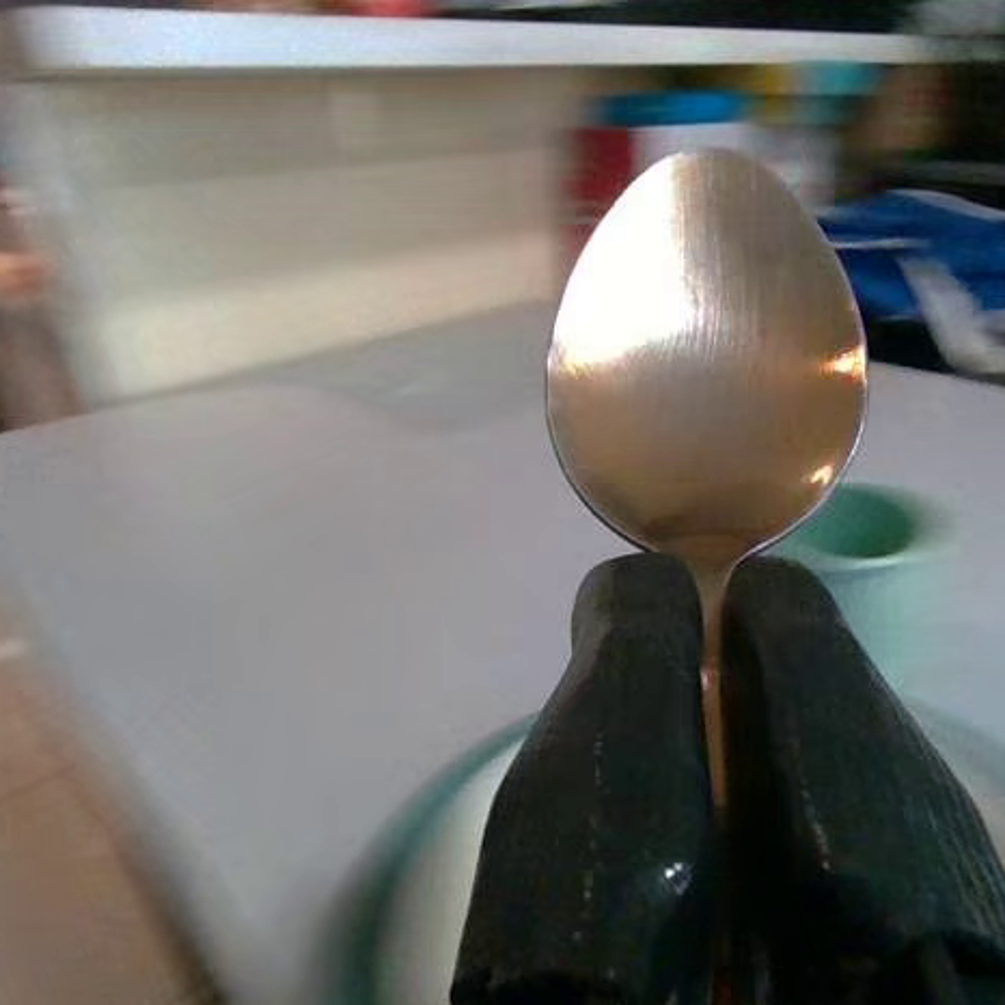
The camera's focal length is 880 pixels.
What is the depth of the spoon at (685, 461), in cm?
12.0
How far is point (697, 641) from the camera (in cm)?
8.4
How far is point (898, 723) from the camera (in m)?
0.070
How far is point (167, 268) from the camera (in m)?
0.798
